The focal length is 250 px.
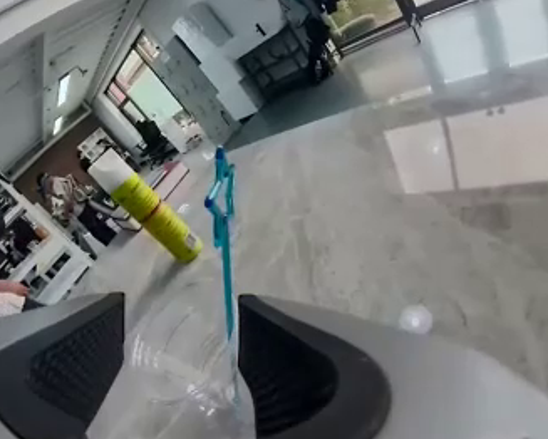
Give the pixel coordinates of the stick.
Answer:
[225, 253]

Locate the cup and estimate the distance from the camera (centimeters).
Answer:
(170, 404), 24.8 centimeters

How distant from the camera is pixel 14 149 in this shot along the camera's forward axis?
293.3 centimetres

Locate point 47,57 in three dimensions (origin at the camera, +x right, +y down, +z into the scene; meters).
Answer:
(-2.629, -1.956, 1.825)

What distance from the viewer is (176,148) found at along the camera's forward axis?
4.45m

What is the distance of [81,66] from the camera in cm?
292.3

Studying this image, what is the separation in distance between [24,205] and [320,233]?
7.284 ft

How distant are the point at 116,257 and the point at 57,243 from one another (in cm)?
184.2

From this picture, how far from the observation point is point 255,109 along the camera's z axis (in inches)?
126.40

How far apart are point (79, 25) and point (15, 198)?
8.815 feet

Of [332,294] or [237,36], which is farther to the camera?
[237,36]

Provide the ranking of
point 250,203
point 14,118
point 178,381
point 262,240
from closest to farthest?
1. point 178,381
2. point 262,240
3. point 250,203
4. point 14,118

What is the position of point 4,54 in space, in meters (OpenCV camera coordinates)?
(-2.260, -1.421, 1.054)

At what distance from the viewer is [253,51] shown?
9.364ft

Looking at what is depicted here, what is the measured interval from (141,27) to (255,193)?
185.23 inches

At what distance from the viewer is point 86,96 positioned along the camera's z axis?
335.9 cm

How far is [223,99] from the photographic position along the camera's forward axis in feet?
10.74

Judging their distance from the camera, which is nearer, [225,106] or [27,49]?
[27,49]

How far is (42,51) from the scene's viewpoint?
161.8cm
